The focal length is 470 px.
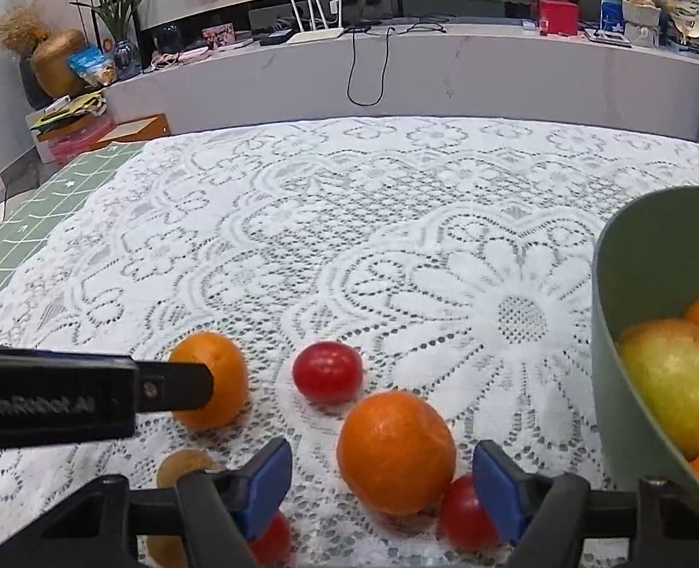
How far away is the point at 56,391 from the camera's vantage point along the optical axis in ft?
0.32

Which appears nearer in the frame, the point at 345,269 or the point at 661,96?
the point at 345,269

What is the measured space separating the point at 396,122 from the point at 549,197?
21.8 cm

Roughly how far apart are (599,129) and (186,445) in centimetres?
48.2

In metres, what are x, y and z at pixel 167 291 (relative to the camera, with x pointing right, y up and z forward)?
(-0.128, -0.003, 0.318)

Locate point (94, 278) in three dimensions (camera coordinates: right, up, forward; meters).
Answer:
(-0.210, 0.009, 0.354)

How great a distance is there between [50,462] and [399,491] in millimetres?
199

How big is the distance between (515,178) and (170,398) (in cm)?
31.7

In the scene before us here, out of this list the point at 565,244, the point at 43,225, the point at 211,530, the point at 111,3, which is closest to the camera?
the point at 211,530

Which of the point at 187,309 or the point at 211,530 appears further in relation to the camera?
the point at 187,309

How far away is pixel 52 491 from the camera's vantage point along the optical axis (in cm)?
20.1

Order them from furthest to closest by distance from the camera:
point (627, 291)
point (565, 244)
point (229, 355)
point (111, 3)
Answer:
point (111, 3), point (565, 244), point (229, 355), point (627, 291)

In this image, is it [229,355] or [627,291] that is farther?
[229,355]

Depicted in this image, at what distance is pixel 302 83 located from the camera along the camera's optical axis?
5.503 ft

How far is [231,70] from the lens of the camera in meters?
1.71

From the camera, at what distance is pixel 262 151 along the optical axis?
489 mm

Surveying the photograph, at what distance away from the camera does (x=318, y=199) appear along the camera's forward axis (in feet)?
1.26

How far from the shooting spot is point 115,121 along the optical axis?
6.458ft

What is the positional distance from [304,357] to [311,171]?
0.25 meters

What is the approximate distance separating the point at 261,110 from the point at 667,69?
4.953 feet

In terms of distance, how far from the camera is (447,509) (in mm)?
156

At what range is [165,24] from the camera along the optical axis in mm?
1936

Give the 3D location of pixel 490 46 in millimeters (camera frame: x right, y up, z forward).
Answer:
(454, 814, 1421)
